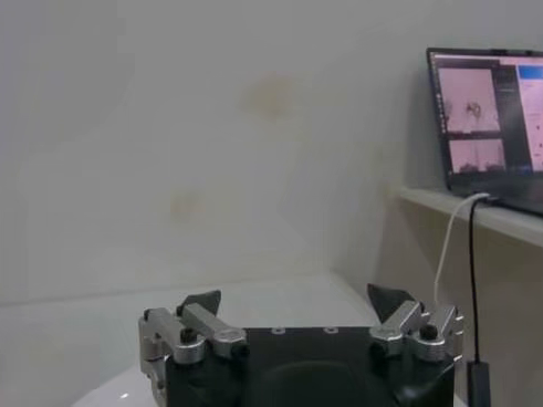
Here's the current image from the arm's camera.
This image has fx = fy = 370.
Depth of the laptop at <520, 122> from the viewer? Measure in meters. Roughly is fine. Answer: It's about 0.66 meters away.
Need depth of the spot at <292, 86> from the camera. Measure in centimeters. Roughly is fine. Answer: 64 centimeters from the camera.
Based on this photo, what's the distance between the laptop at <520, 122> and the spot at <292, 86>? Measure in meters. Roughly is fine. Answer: 0.43 meters
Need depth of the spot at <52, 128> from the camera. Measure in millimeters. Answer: Maybe 566 millimeters.
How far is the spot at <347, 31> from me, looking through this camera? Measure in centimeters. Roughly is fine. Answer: I'd estimate 64 centimeters.
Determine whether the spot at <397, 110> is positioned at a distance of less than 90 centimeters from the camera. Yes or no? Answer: yes
